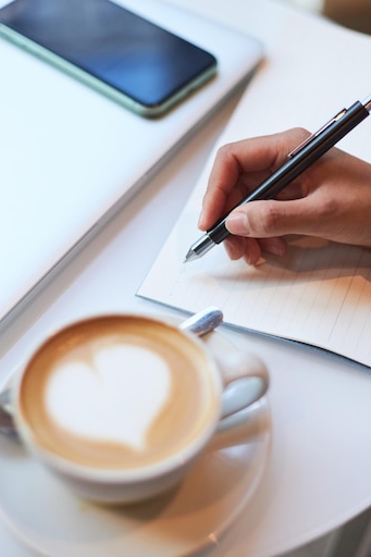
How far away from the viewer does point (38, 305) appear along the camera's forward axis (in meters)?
0.60

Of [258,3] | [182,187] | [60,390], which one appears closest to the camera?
[60,390]

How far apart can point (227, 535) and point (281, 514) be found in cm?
4

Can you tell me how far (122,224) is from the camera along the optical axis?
0.66 meters

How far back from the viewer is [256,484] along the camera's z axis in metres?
0.47

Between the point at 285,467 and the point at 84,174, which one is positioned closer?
the point at 285,467

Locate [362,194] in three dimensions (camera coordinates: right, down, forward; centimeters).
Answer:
(14, -7, 62)

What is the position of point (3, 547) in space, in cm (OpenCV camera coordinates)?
(-11, 17, 47)

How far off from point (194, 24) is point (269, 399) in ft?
1.44

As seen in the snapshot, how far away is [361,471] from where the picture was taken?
516 millimetres

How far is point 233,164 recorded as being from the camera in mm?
643

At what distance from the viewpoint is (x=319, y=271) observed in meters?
0.62

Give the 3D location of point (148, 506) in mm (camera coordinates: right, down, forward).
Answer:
(-22, 138, 464)

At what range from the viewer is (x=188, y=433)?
43cm

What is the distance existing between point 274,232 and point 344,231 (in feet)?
0.20

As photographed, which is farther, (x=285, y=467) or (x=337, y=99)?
(x=337, y=99)

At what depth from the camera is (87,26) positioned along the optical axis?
0.77m

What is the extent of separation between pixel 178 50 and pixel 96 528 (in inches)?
19.1

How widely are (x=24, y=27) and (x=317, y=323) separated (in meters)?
0.42

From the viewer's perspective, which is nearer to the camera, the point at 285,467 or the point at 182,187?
the point at 285,467

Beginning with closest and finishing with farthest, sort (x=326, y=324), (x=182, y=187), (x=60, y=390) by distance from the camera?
(x=60, y=390)
(x=326, y=324)
(x=182, y=187)

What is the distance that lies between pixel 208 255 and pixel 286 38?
32cm

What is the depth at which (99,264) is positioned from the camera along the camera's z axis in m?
0.63
